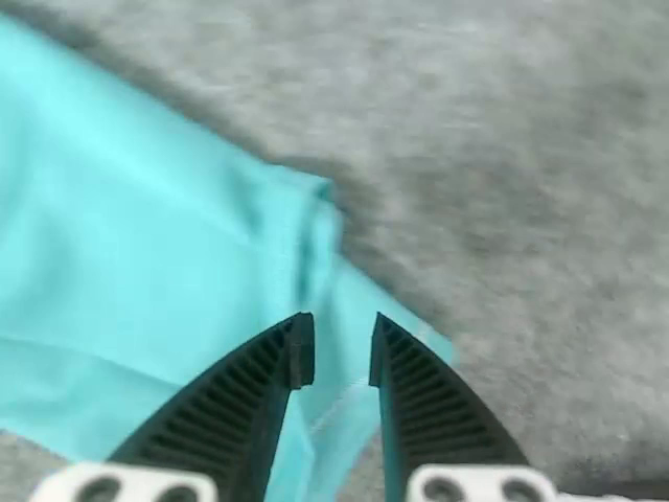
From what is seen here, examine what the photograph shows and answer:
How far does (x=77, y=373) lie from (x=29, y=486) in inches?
2.72

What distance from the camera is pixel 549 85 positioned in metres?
0.15

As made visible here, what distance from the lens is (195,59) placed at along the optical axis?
0.488 feet

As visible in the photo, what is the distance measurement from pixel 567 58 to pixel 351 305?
0.11 meters

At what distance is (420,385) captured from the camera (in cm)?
10.1

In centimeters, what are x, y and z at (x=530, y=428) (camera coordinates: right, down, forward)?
(7.8, 7.5, 20.0)

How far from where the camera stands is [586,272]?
175 millimetres

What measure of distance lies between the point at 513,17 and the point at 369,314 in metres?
0.11

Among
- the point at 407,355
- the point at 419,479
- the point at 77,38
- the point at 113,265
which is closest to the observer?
the point at 419,479

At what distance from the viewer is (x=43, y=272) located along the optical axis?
16.9 centimetres

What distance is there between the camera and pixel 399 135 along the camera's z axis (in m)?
0.16

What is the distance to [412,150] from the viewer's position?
159 mm

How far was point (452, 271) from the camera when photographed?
0.17 meters

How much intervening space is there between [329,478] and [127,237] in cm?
13.1

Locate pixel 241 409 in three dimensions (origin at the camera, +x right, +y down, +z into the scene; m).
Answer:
(-0.021, 0.032, 0.095)

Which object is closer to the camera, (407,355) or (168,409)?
(168,409)

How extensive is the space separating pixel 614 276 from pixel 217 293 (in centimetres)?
14.8

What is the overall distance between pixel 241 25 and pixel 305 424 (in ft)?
0.49

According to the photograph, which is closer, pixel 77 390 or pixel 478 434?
pixel 478 434

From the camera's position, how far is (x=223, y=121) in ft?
0.51

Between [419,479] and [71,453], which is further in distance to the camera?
[71,453]

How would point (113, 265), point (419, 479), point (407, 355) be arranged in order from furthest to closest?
point (113, 265)
point (407, 355)
point (419, 479)

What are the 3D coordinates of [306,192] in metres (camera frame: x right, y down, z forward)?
(-0.013, -0.020, 0.157)
